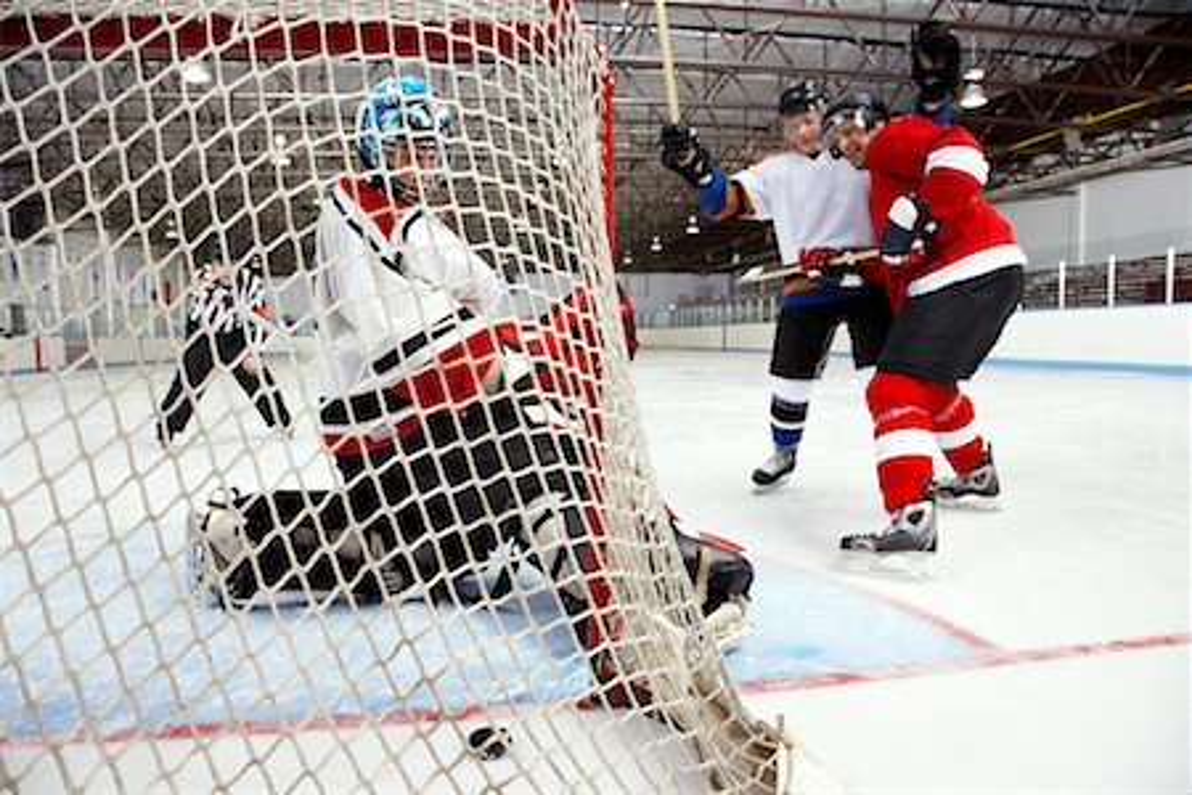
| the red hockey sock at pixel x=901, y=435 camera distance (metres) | 4.34 |
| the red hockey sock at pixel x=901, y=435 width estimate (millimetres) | 173 |
